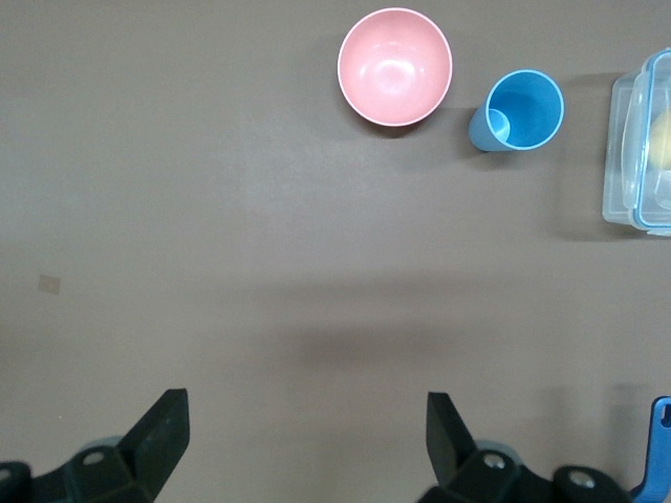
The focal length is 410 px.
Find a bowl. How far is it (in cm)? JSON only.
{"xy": [394, 58], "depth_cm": 50.9}
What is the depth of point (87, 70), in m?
0.53
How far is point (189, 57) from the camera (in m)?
0.53
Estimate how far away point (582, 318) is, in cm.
55.6
